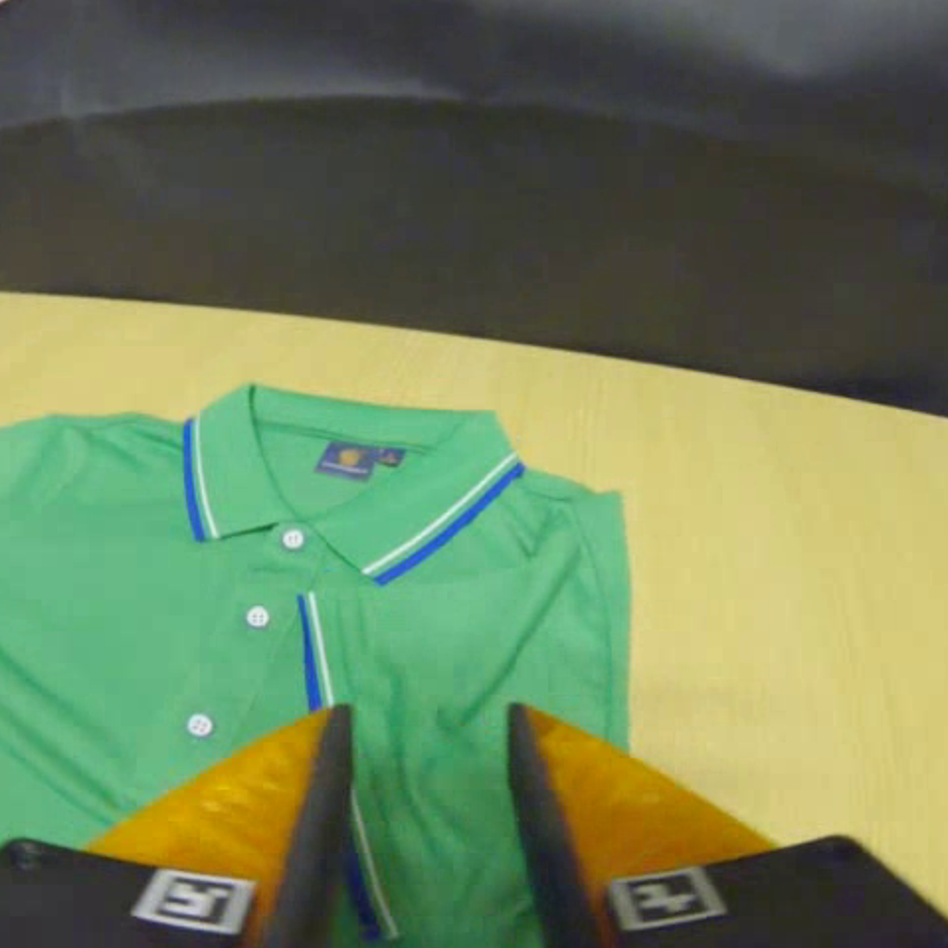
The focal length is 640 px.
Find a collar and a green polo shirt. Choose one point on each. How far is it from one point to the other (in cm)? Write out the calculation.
Collar: at (426, 497), depth ≈ 30.0 cm
Green polo shirt: at (109, 586), depth ≈ 23.9 cm
Offset across the image ≈ 13.9 cm
Depth offset = 30.0 - 23.9 = 6.1 cm
Total distance = sqrt(offset across the image^2 + depth offset^2) = sqrt(13.9^2 + 6.1^2) = 15.2 cm
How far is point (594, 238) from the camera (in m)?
0.37
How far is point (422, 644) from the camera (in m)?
0.23
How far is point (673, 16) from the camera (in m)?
0.26
